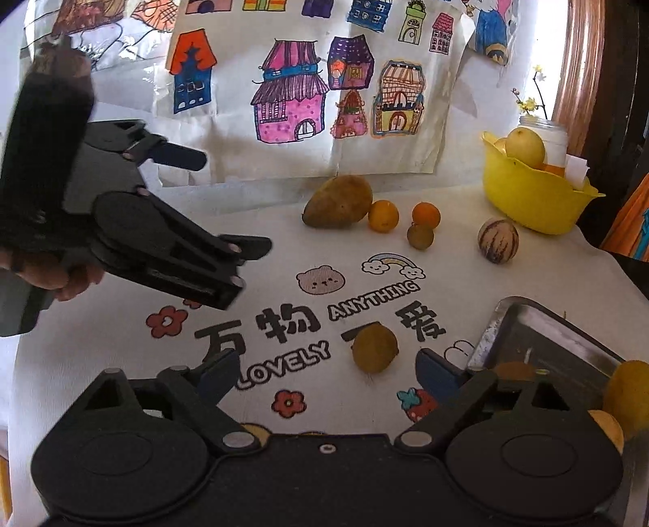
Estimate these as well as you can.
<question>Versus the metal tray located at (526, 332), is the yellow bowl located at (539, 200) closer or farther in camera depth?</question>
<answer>farther</answer>
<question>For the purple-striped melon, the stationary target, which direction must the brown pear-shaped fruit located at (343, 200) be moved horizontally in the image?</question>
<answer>right</answer>
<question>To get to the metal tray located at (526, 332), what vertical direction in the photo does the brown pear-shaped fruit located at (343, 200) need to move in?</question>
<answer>down</answer>
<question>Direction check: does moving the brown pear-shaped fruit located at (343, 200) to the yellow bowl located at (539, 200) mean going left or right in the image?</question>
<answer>right</answer>
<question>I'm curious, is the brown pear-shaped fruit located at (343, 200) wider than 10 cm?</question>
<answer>No.</answer>
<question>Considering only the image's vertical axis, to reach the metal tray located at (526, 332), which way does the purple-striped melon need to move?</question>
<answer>down</answer>
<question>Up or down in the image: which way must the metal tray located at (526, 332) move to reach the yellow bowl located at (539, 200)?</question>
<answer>up</answer>
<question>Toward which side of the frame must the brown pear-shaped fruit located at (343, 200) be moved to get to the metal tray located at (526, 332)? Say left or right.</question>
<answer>right</answer>
